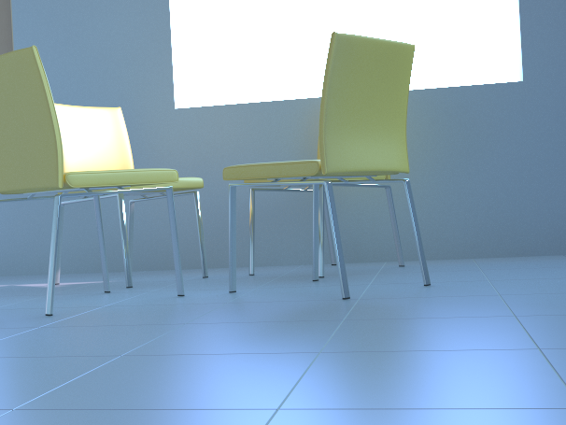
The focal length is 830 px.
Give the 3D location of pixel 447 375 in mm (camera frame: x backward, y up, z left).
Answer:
(-1170, -228, -231)

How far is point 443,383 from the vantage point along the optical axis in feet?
3.67

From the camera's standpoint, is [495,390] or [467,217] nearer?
[495,390]

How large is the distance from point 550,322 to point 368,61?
0.94 meters

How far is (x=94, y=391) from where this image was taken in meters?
1.17

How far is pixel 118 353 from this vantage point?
148 centimetres

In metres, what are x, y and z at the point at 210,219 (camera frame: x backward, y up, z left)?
(-3.62, -0.03, 0.32)

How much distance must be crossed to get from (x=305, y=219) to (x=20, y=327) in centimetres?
179

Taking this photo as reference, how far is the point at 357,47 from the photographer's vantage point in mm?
2208

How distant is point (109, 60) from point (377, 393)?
2.92 meters

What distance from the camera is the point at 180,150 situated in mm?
3644

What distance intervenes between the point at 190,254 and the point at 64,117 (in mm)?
850

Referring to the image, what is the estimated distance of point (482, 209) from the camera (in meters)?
3.42

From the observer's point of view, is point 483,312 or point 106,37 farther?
point 106,37

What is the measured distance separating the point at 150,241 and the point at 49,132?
1553 millimetres

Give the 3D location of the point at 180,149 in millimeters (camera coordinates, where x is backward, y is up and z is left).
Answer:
(-3646, 276, 452)

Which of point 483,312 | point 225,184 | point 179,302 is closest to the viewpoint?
point 483,312

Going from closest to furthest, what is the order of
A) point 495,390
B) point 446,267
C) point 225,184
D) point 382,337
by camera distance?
point 495,390 → point 382,337 → point 446,267 → point 225,184

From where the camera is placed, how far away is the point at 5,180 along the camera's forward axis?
229 centimetres

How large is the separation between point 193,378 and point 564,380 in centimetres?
52

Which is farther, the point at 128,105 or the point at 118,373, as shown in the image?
the point at 128,105

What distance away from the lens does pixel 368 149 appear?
2.29 m

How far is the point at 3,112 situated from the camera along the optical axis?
2.25 meters
